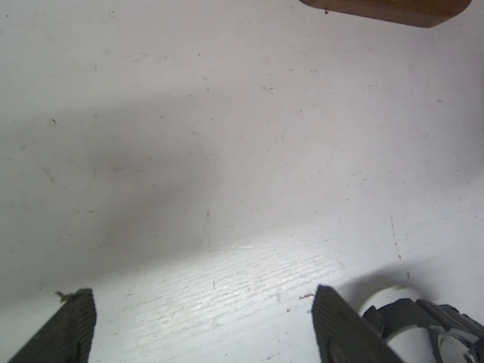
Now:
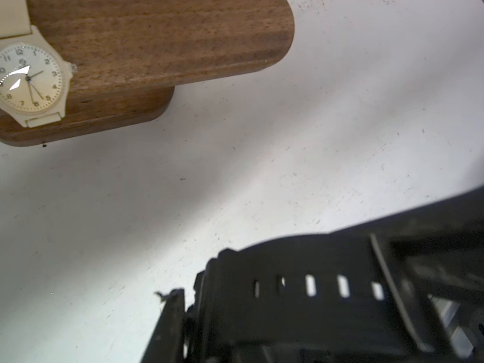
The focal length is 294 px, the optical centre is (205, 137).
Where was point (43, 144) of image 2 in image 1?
[326, 11]
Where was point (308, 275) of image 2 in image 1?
moved
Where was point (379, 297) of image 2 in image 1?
moved
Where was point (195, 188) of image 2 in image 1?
[449, 116]
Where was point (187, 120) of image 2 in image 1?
[458, 43]
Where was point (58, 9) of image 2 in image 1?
out of view
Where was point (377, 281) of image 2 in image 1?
moved
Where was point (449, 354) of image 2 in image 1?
on the gripper
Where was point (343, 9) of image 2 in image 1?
out of view
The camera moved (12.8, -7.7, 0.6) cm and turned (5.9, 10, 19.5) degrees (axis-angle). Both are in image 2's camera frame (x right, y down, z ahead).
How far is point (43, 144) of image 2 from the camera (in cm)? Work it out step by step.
In image 1: (326, 11)
Lens distortion: small, but non-square pixels can throw off triangulation
Depth by eye ≈ 20.0 cm
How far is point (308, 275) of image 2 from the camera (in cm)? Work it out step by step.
In image 1: it moved, so can't triangulate
Depth by eye ≈ 7.5 cm
